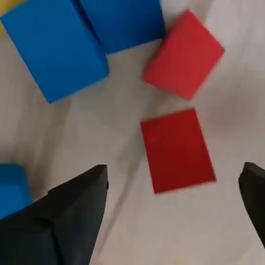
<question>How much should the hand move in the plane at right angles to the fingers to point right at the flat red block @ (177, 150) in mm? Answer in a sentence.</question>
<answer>4mm to the right and 5mm up should do it.</answer>
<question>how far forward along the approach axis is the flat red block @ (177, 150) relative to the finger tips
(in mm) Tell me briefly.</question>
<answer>Approximately 14mm.</answer>
